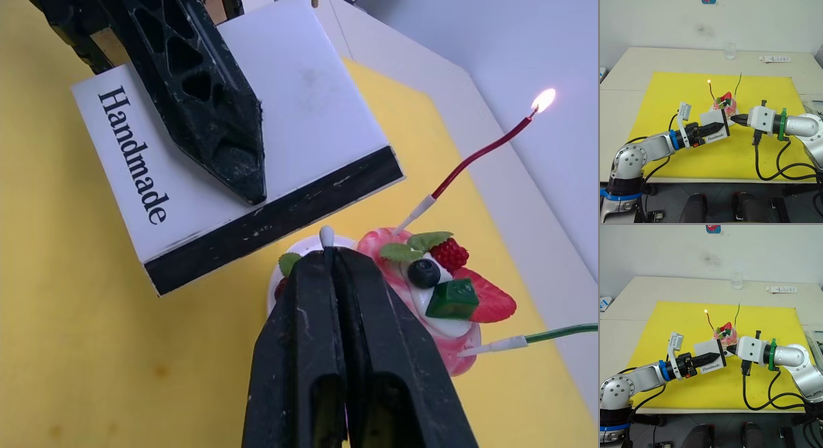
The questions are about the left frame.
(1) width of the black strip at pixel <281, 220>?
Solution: 1.1 centimeters.
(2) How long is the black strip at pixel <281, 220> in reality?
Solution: 8.2 centimeters.
